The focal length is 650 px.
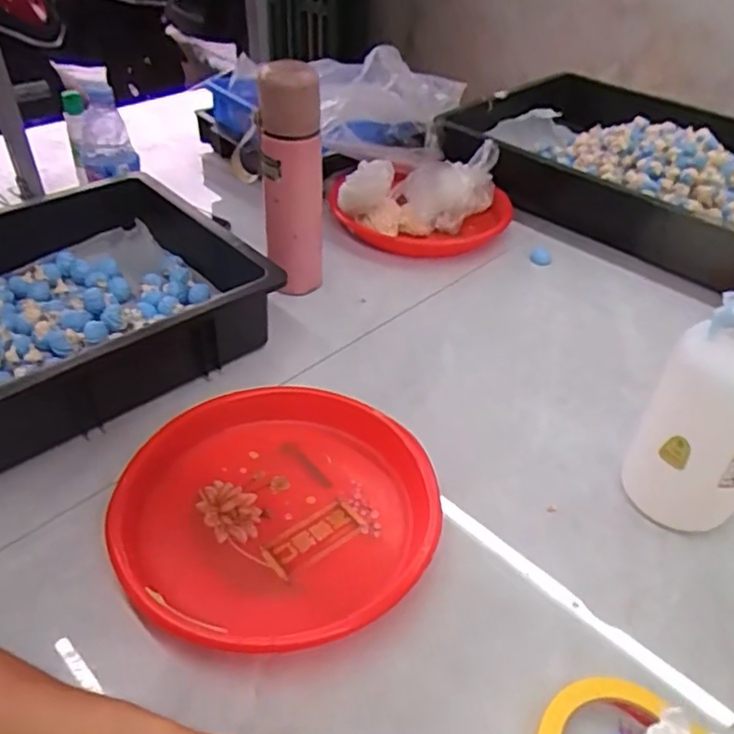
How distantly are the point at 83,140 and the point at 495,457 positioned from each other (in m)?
0.724

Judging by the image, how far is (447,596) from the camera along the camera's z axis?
0.472 metres

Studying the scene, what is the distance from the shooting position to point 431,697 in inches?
17.01

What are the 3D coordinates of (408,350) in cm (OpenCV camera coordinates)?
(4.5, -1.8, 70.5)

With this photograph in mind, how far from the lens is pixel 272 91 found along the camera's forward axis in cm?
61.4

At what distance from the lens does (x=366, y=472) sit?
571 mm

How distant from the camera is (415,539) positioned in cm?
50.1

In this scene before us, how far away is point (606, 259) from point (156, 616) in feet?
2.332

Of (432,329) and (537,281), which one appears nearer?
(432,329)

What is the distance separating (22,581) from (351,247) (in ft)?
1.793

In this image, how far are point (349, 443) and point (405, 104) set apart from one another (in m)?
0.600

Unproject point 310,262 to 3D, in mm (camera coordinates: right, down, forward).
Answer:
(-66, -122, 753)

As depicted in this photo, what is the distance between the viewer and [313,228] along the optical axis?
71.2 centimetres

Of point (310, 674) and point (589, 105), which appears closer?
point (310, 674)

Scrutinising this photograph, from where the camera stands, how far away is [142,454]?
543 mm

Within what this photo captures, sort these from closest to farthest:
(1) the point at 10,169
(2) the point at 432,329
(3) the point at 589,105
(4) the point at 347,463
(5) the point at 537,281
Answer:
(4) the point at 347,463 < (2) the point at 432,329 < (5) the point at 537,281 < (1) the point at 10,169 < (3) the point at 589,105

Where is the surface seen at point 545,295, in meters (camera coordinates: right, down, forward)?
(0.220, -0.087, 0.793)

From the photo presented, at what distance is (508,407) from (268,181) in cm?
34.5

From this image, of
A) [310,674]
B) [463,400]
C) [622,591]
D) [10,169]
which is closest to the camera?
[310,674]

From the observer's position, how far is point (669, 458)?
0.508 metres

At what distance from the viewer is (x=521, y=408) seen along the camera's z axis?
64.1cm

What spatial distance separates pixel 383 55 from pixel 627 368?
605 millimetres

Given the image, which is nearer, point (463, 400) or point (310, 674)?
point (310, 674)
